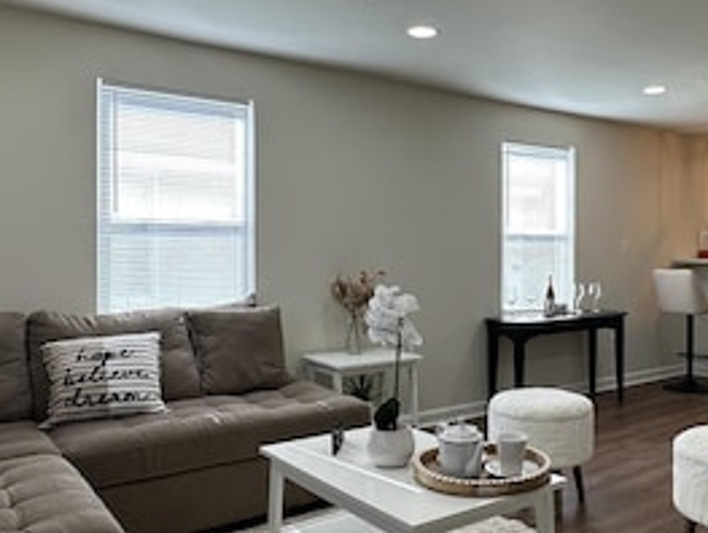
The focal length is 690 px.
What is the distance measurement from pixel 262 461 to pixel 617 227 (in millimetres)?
4079

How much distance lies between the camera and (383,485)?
2.18m

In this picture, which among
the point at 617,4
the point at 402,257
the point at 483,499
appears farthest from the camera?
the point at 402,257

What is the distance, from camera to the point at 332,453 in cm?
253

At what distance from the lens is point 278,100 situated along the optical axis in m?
4.26

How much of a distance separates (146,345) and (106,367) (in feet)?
0.69

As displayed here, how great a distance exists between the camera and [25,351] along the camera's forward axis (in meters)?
3.40

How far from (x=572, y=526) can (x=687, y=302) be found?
3170 millimetres

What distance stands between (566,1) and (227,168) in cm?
214

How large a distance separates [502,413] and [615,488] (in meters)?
0.83

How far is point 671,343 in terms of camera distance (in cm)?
620

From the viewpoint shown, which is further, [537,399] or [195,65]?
[195,65]

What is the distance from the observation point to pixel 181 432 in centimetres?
304

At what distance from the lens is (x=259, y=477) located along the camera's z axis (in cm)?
317

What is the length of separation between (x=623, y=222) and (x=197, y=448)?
439cm

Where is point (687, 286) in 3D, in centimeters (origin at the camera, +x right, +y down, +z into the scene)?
(283, 17, 540)

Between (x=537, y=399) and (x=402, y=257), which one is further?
(x=402, y=257)

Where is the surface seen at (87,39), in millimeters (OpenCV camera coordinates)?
(-1299, -1165, 3784)

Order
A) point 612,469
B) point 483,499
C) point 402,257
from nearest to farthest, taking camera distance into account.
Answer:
1. point 483,499
2. point 612,469
3. point 402,257

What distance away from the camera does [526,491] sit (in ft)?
6.67

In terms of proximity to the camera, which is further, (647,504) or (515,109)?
(515,109)

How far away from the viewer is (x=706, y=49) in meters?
3.66

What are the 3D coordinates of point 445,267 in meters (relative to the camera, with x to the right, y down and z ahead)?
(0.71, 0.01, 4.93)
